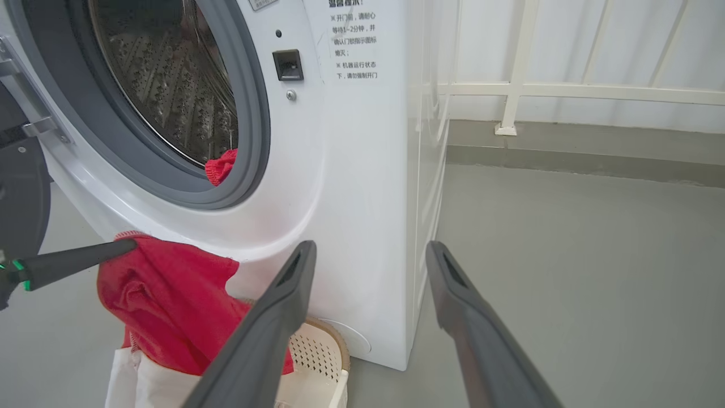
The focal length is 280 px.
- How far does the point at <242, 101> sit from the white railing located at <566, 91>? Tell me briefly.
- roughly 95.1 centimeters
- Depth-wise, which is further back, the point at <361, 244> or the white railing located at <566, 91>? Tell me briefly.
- Looks like the white railing located at <566, 91>.
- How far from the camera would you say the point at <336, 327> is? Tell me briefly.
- Approximately 40.0 centimeters.
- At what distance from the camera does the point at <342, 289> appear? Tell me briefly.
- 33.4 centimeters, roughly.
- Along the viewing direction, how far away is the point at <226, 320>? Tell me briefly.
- Its depth is about 28.0 centimeters.
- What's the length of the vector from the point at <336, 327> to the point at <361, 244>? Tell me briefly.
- Roughly 19.0 centimeters in a straight line.
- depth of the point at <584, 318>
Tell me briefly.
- About 48.4 centimeters.
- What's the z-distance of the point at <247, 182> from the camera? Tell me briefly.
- Looks like 30.0 centimeters.
